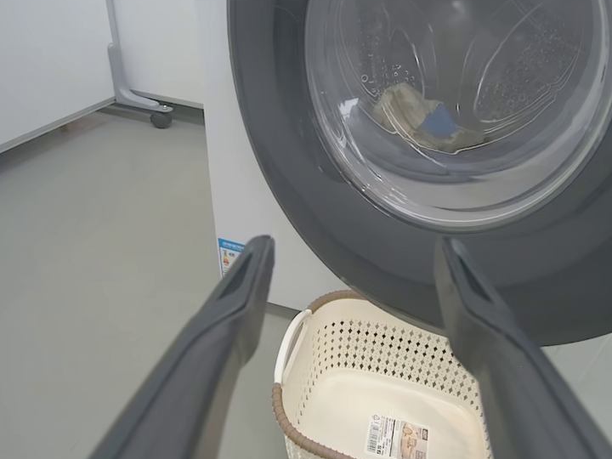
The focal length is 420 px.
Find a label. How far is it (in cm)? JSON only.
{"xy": [397, 441], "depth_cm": 53.2}
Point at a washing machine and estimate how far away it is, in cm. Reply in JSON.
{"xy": [521, 69], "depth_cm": 45.1}
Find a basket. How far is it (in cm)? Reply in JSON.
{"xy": [366, 369], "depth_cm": 60.7}
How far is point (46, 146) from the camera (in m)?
1.117
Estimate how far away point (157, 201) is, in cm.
95.1
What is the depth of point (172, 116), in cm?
135.9
